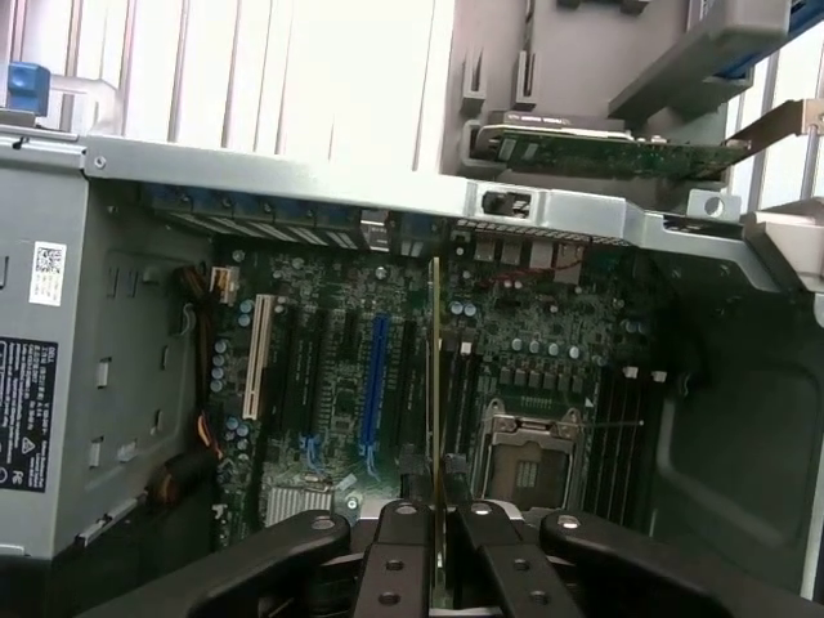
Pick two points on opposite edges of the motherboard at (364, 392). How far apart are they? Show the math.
Actual size ≈ 27.8 cm
Opposite edges: (211, 392), (599, 392)
Size in the image = 599 − 211 = 388 px
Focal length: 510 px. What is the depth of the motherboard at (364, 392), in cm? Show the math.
Distance = focal length × actual size / size in the image = 510 × 27.8 / 388 = 36.5 cm
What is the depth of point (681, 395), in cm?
35.0
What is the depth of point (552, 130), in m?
0.297
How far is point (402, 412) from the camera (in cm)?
36.2
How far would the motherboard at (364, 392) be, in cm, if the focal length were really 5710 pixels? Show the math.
Distance = focal length × actual size / size in the image = 5710 × 27.8 / 388 = 409.1 cm
